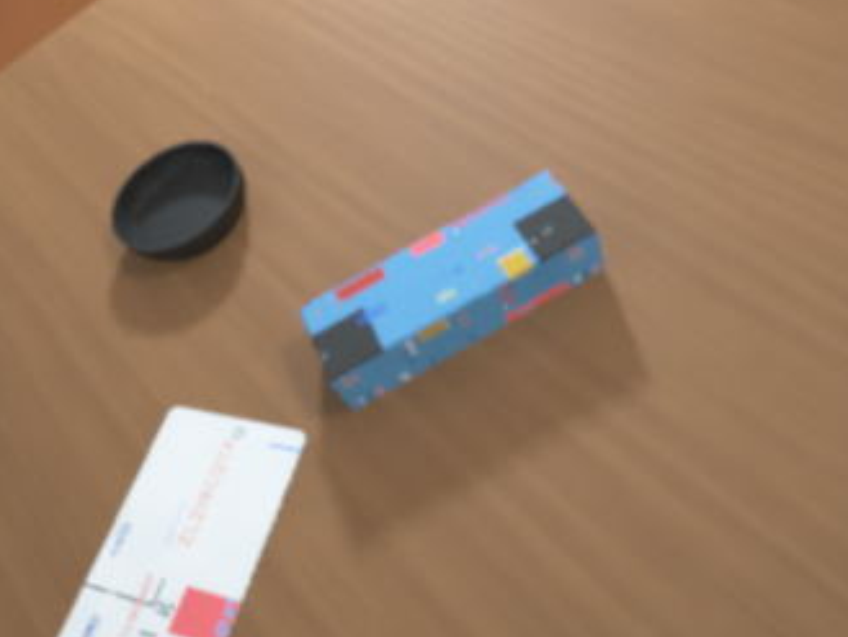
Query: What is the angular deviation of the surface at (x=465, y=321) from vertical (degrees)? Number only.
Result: 1
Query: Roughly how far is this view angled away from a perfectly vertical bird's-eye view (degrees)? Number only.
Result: 35
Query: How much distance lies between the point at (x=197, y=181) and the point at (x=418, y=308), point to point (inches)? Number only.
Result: 5
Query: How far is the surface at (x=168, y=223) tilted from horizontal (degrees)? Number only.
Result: 0
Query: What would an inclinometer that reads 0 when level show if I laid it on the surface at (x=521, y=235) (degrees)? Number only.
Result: 0
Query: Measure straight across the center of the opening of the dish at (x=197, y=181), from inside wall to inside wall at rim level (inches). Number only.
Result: 2
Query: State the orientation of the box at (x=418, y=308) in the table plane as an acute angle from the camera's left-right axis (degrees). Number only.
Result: 24
